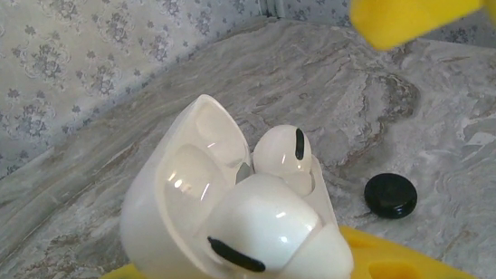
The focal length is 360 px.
- I'm curious how wide the flat black round disc is. In cm, please. Roughly is fine.
- 5 centimetres.
- which of the white earbud and the flat black round disc does the camera see from farther away
- The flat black round disc.
